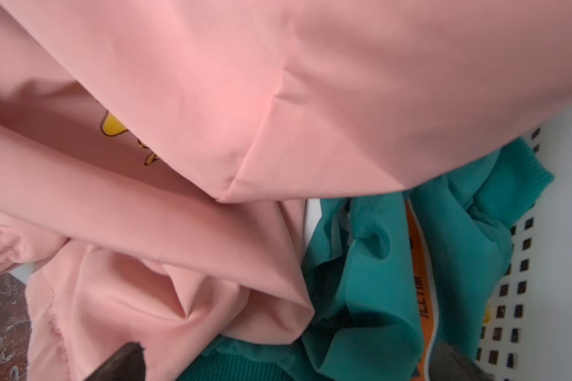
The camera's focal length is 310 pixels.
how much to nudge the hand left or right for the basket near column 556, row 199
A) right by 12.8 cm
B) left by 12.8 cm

A

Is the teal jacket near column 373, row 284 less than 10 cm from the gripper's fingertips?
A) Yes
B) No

A

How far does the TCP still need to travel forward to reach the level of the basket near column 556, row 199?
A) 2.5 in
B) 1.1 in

A

